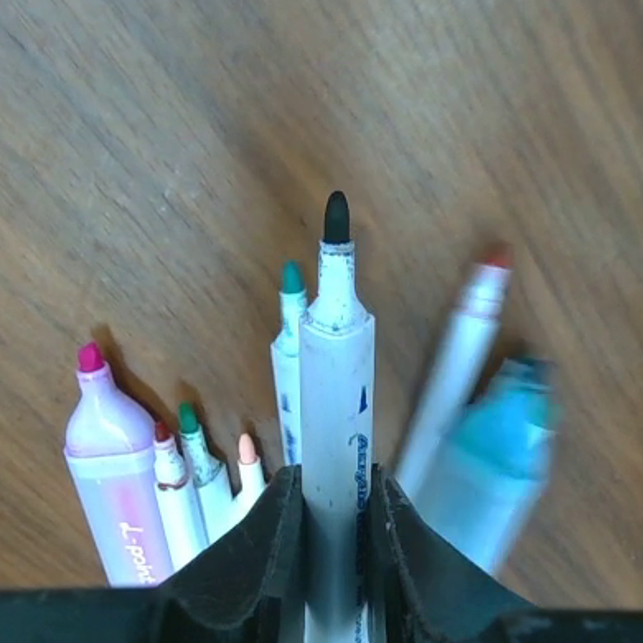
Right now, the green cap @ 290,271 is 48 mm from the gripper tips.
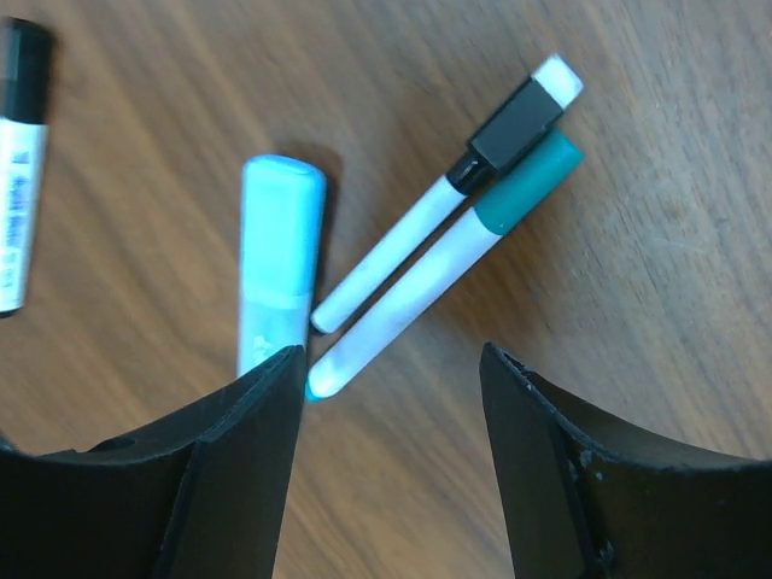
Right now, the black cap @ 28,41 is 149 mm from the gripper tips.
